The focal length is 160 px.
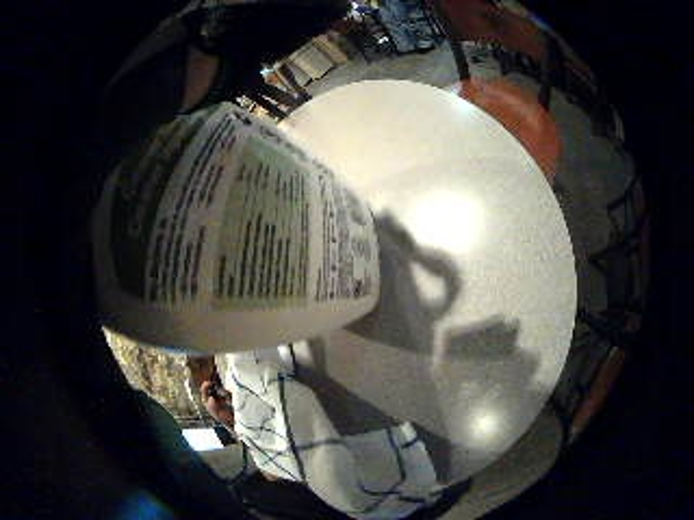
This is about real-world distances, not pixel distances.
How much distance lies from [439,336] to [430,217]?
7.7 centimetres

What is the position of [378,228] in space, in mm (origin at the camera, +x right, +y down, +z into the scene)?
(21, -18, 132)

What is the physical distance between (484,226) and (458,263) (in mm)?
27

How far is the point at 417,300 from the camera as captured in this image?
101 millimetres

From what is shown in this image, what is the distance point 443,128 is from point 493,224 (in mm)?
80

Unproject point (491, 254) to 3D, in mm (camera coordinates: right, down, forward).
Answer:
(79, 2, 75)

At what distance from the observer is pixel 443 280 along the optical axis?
9.3 centimetres

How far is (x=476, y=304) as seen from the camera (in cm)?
7.7

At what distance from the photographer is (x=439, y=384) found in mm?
75

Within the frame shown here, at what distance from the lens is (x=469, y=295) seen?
8.1cm

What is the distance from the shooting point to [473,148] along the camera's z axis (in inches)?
3.14

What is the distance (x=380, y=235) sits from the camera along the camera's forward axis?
13.0 cm

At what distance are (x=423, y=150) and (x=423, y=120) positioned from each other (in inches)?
1.23

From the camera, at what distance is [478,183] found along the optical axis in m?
0.08

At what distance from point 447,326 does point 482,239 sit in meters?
0.06

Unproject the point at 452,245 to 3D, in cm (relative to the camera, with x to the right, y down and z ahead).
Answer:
(6.2, -0.3, 9.2)

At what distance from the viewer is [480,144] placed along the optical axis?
0.249ft
